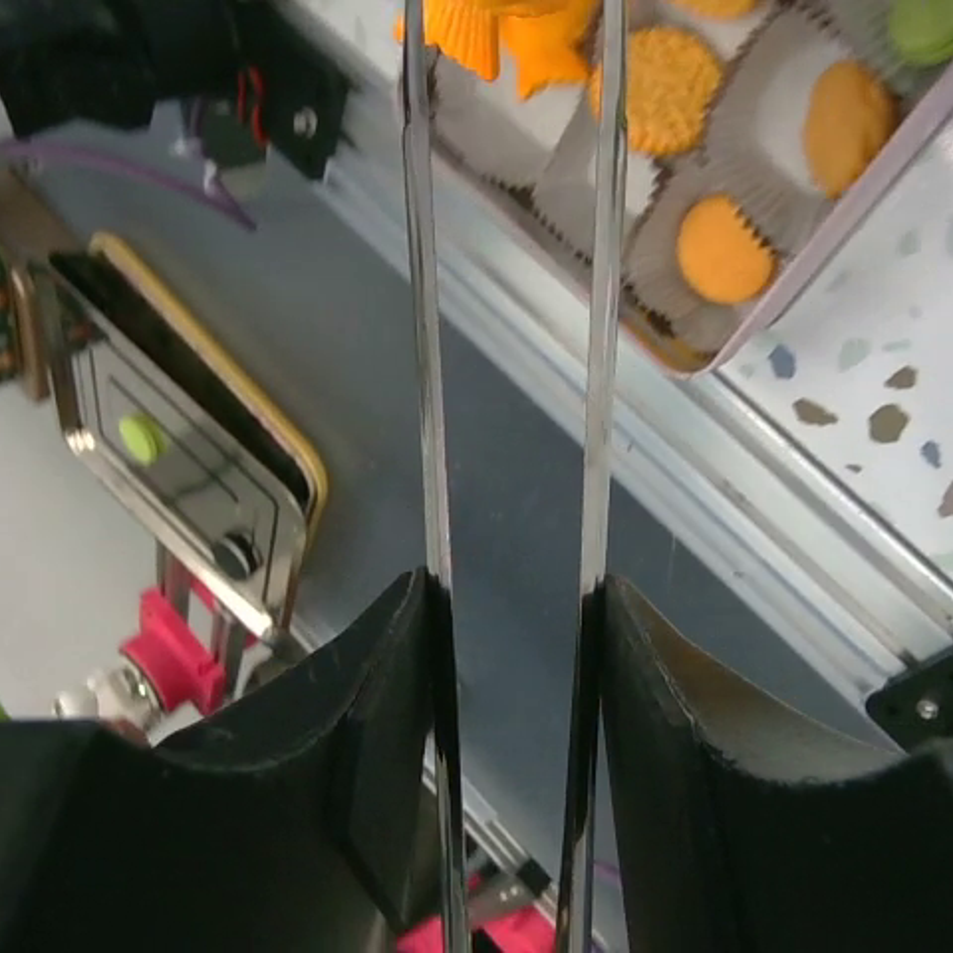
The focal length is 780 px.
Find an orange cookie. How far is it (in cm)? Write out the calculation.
Location: (850, 124)
Edges: (808, 168), (876, 78)
Size in the image = sqrt((876 - 808)**2 + (168 - 78)**2) = 113 px
Actual size ~ 3.5 cm
Depth = focal length * actual size / size in the image = 780 * 3.5 / 113 = 24.2 cm
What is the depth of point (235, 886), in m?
0.044
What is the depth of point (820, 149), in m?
0.264
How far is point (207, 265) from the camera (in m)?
0.591
